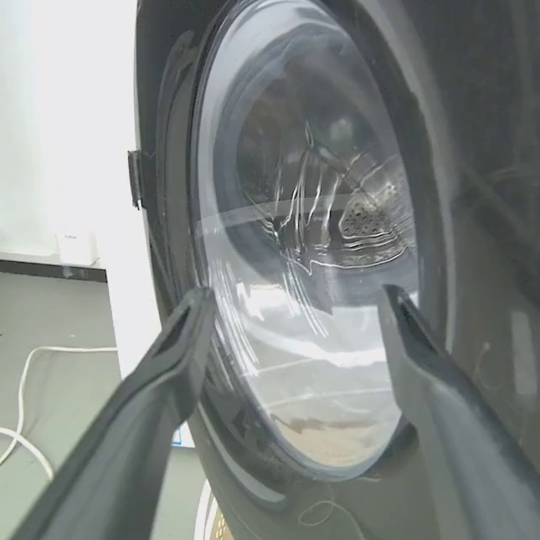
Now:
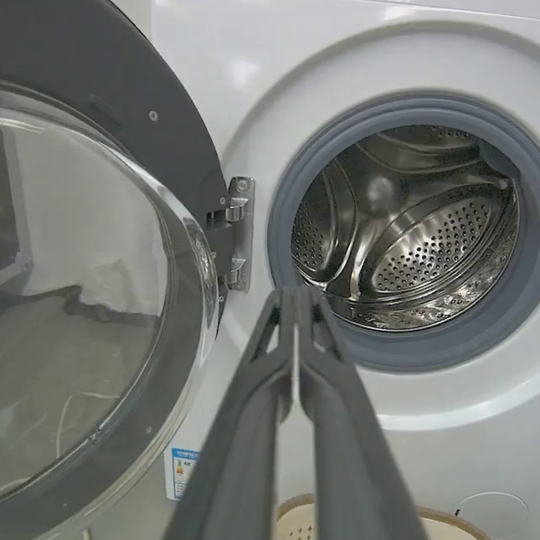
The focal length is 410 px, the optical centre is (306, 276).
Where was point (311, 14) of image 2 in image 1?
out of view
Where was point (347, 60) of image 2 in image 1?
out of view
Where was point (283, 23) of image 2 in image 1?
out of view
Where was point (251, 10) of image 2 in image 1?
out of view
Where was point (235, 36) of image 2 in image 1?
out of view
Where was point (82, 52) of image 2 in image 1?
out of view
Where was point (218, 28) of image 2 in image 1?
out of view
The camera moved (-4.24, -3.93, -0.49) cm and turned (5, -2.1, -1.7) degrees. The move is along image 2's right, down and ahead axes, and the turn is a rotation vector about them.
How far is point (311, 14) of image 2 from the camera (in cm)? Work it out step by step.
In image 1: out of view, so can't triangulate
Depth by eye ≈ 38.9 cm
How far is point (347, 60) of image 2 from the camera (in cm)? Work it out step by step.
In image 1: out of view, so can't triangulate
Depth by eye ≈ 41.4 cm
